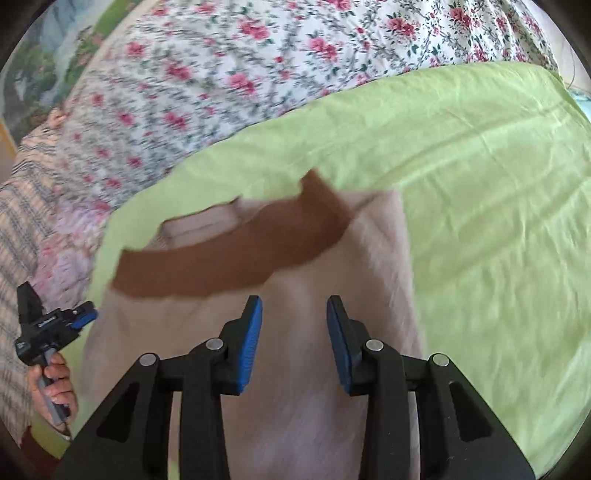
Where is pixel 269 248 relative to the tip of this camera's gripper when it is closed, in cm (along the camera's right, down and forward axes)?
(-2.4, -3.4, 8.3)

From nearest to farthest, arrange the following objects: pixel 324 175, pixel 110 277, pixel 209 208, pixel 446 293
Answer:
1. pixel 446 293
2. pixel 324 175
3. pixel 209 208
4. pixel 110 277

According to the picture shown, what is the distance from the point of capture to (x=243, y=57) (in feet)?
0.86

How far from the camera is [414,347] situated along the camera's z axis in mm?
87

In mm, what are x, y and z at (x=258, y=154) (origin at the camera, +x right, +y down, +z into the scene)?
(-51, -133, 313)

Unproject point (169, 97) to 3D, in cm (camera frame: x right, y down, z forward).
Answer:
(-22.1, -26.3, 29.7)

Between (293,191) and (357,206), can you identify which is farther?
(293,191)

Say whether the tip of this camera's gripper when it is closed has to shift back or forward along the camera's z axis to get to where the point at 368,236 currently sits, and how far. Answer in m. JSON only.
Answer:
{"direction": "forward", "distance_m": 0.024}

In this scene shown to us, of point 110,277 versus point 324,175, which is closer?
point 324,175

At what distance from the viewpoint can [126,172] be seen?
41.3 centimetres

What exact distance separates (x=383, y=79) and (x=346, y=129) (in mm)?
128

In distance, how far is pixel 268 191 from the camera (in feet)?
0.92

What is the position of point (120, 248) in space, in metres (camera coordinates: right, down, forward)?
(-0.382, 0.005, 0.401)

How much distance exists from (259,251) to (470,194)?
203 mm

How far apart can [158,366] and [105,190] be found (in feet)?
2.12

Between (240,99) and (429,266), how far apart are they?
362mm

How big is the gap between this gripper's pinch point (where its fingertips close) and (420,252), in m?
0.10

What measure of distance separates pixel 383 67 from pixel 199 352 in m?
0.40

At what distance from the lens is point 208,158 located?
0.36m

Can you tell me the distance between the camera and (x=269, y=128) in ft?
1.04

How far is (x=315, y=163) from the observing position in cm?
25.9

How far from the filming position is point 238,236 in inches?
9.67

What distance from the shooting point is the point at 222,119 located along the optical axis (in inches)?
13.50

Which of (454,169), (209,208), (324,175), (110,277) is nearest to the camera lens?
(454,169)

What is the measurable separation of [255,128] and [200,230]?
0.18m

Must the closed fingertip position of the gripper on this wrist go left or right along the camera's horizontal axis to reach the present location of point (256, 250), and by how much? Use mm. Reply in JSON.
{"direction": "left", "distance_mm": 37}

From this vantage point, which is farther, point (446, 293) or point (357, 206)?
point (357, 206)
